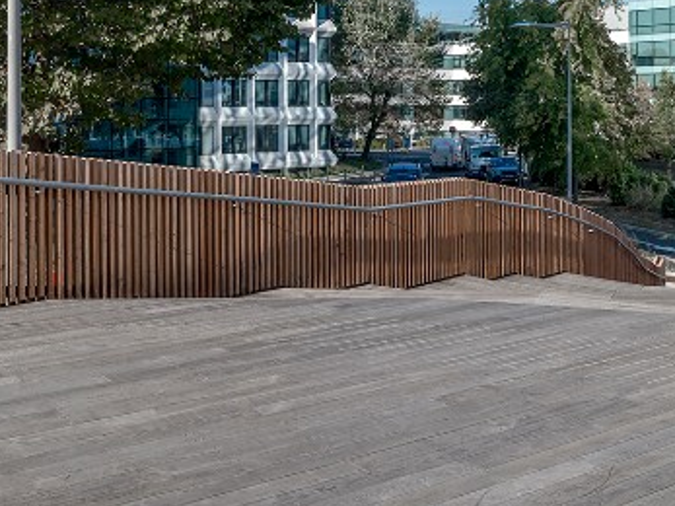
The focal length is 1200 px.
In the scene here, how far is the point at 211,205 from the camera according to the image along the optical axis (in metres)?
13.2

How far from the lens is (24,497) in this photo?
559cm

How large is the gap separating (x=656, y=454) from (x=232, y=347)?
3.68 meters

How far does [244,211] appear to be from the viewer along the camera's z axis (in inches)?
539

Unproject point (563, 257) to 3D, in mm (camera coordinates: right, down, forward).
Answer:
(4318, 93, 22738)

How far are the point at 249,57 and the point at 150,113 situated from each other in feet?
126

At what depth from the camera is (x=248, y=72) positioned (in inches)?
921

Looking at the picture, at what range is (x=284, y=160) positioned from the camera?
72.4 m

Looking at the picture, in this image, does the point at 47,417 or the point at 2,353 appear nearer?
the point at 47,417

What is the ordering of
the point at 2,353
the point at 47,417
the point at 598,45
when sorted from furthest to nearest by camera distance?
the point at 598,45
the point at 2,353
the point at 47,417

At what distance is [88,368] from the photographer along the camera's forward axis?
812cm

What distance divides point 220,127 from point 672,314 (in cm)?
5861

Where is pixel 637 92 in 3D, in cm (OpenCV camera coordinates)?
(1604, -859, 6359)

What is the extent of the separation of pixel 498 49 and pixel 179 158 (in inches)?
679

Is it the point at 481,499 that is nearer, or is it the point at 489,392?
the point at 481,499

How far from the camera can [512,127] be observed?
56856 mm

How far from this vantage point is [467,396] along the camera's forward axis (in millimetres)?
7745

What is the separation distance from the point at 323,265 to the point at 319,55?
61.4 m

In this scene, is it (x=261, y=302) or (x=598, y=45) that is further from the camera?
(x=598, y=45)

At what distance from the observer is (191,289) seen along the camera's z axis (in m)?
12.8

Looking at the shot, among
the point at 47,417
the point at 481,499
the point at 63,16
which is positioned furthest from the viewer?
the point at 63,16

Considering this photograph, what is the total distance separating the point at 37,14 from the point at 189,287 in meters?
7.37

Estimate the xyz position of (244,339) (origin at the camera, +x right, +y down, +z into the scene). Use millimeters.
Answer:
(-735, 684, 9461)
